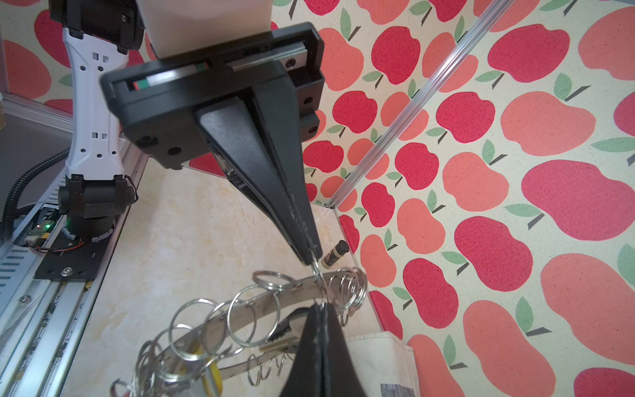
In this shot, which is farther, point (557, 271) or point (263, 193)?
point (557, 271)

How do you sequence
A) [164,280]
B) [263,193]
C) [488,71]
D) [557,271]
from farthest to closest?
[488,71], [557,271], [164,280], [263,193]

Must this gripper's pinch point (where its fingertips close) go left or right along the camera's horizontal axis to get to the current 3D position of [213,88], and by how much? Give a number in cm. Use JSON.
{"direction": "left", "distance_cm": 4.6}

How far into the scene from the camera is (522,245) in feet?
1.768

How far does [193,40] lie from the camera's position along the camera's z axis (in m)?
0.105

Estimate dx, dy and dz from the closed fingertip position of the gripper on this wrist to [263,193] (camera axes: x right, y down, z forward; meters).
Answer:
(-0.024, -0.049, 0.004)

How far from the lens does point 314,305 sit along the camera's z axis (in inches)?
3.47

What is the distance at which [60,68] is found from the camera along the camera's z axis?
52.3cm

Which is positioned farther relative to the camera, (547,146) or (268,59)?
(547,146)

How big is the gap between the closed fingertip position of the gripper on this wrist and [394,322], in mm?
771

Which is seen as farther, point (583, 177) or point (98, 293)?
point (583, 177)

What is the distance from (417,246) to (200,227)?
656mm

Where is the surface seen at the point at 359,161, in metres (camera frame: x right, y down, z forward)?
(0.172, -0.114, 0.977)

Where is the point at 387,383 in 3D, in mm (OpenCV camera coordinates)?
(149, 407, 496)

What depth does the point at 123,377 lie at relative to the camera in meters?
0.337

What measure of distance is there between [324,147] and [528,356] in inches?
30.16

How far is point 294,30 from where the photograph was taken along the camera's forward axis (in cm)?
11.4

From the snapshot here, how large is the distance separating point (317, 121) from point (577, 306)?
66.6 cm

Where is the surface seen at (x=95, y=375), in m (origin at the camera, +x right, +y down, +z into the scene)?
(-0.327, 0.253, 0.323)

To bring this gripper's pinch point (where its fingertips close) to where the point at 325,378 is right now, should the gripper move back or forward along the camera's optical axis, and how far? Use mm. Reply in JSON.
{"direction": "back", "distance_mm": 33}

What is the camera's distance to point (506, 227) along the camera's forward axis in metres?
0.570

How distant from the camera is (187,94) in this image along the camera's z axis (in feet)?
0.308

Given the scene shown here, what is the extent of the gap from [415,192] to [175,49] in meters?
0.794

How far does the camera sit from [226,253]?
0.572 m

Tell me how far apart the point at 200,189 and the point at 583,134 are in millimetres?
977

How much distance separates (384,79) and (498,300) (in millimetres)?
677

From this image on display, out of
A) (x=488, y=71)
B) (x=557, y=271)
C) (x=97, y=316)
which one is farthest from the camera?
(x=488, y=71)
